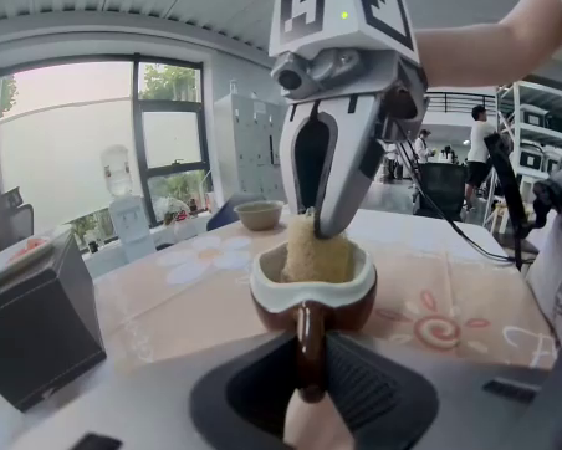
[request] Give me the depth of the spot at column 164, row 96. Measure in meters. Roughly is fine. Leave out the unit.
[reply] 2.0
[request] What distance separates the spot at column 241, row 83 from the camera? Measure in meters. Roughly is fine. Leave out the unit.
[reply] 2.5
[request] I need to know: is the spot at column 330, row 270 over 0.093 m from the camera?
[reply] Yes.
